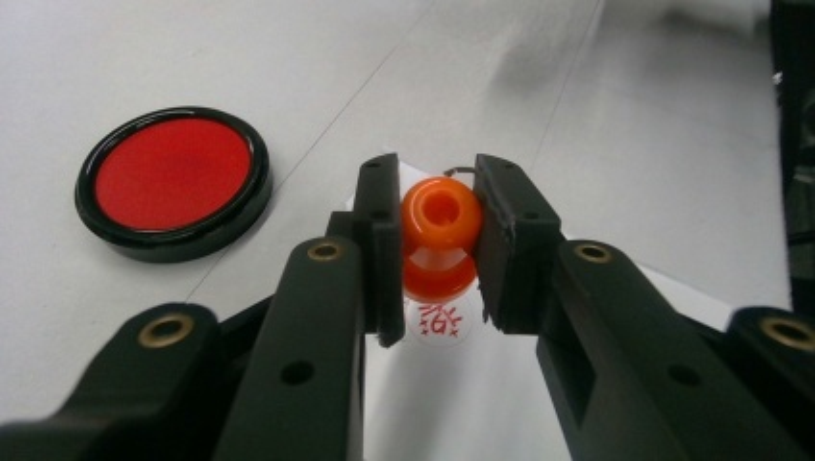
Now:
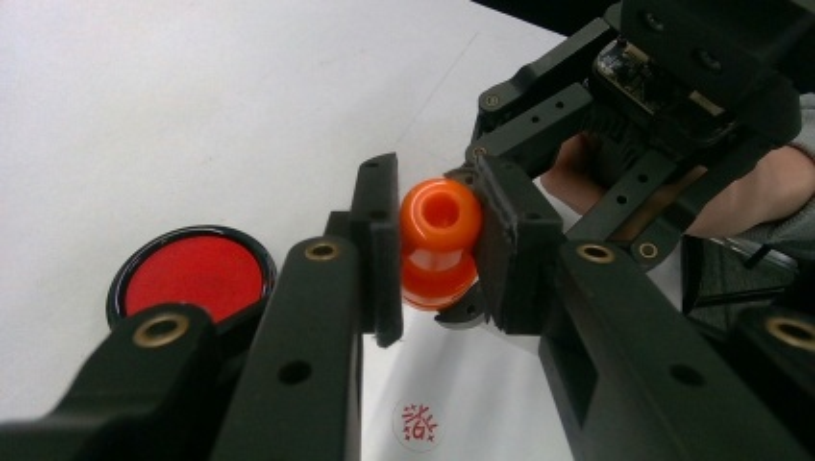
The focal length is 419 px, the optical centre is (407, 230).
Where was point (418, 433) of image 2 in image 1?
[437, 327]
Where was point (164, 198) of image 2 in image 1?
[148, 91]
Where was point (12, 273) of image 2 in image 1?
out of view
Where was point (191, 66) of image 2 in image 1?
out of view
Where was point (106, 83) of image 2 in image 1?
out of view
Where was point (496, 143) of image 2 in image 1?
moved
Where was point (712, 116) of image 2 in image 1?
out of view
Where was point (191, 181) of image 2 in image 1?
[178, 73]
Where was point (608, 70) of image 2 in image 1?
out of view
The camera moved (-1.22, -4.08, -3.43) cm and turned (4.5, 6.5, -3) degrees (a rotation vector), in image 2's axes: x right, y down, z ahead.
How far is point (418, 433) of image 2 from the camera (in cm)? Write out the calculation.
Match in image 1: (437, 327)
Lens distortion: small
Corrected for the turn = (437, 327) rotated by (-4.5, -6.5, 3) degrees = (383, 363)
Shift in y = 363 − 433 = -70 px
Pixels from centre = 363 − 230 = 133 px
Depth = (focal length × move down − pixels from centre × move ahead) / shift = (419 × (-4.08) − 133 × (-3.43)) / (-70) = (-1709.52 − (-456.19)) / (-70) = -1253.33 / (-70) = 17.9 cm
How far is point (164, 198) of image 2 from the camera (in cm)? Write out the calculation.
Match in image 1: (148, 91)
Lens distortion: small
Corrected for the turn = (148, 91) rotated by (-4.5, -6.5, 3) degrees = (92, 102)
Shift in y = 102 − 198 = -96 px
Pixels from centre = 102 − 230 = -128 px
Depth = (focal length × move down − pixels from centre × move ahead) / shift = (419 × (-4.08) − (-128) × (-3.43)) / (-96) = (-1709.52 − 439.04) / (-96) = -2148.56 / (-96) = 22.4 cm
